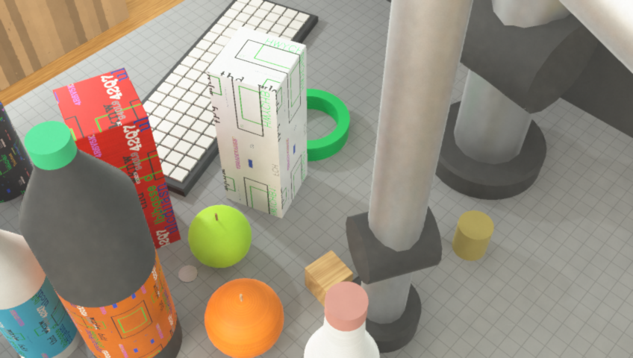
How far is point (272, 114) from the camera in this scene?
2.177 feet

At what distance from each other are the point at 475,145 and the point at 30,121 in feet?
1.836

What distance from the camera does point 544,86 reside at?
0.682m

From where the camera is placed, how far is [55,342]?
66.3 cm

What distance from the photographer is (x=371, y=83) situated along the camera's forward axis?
3.075 feet

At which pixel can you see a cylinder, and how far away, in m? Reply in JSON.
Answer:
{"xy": [472, 235], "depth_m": 0.735}

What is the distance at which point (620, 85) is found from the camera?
33.29 inches

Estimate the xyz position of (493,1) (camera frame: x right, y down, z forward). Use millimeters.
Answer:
(172, -173, 674)

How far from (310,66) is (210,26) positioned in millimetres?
158

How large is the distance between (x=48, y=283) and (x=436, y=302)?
38.6cm

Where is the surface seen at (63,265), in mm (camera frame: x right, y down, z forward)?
(-184, 63, 504)

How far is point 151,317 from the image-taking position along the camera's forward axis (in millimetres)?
607

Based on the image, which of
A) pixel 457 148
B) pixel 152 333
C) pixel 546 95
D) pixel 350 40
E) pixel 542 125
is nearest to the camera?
pixel 152 333

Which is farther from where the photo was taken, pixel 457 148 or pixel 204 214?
pixel 457 148

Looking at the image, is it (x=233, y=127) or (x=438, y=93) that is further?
(x=233, y=127)

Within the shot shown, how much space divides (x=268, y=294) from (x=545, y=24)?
14.43 inches

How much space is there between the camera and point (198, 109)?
88.2cm

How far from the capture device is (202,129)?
861 millimetres
